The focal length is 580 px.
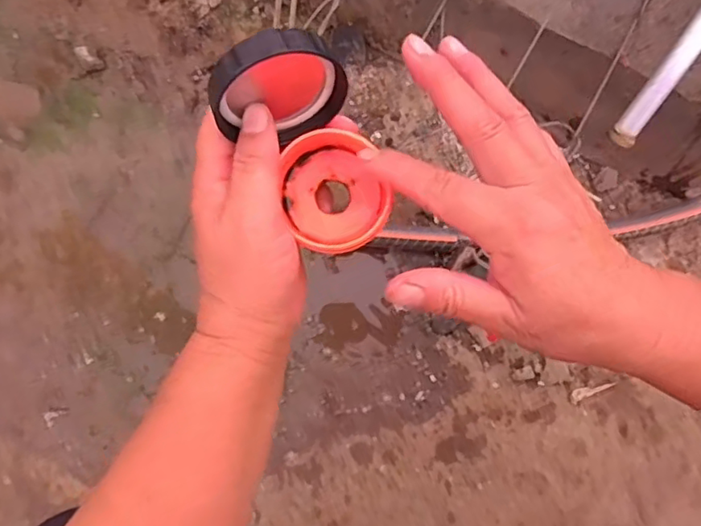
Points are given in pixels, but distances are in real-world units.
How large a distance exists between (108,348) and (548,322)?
0.576 metres

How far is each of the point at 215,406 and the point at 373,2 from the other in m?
0.539

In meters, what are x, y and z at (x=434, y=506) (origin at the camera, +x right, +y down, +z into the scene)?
(0.091, 0.260, 0.632)

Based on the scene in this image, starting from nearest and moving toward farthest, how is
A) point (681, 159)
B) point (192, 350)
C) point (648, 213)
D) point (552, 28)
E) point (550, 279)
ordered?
point (550, 279) → point (192, 350) → point (552, 28) → point (681, 159) → point (648, 213)

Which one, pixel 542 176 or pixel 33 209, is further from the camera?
pixel 33 209

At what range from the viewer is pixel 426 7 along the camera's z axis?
2.002 feet

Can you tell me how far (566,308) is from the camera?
23.4 cm

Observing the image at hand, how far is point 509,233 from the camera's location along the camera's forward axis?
231 millimetres

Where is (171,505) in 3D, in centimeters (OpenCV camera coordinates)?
(-7.4, 10.0, 24.8)

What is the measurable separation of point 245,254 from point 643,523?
58.7 cm

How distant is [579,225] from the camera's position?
241 mm

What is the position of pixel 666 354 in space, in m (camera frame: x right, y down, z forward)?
(0.133, 0.038, 0.241)

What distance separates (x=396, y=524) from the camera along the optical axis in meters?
0.629

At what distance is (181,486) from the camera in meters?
0.251

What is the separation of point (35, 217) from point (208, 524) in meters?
0.579

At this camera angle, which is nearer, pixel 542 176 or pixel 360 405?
pixel 542 176

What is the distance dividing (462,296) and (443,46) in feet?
0.381

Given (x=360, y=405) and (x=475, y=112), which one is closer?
(x=475, y=112)

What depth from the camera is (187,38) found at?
0.734 metres

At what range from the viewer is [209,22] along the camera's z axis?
2.401ft

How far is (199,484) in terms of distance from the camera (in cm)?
25.6

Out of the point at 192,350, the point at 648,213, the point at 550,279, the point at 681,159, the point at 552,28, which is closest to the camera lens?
the point at 550,279
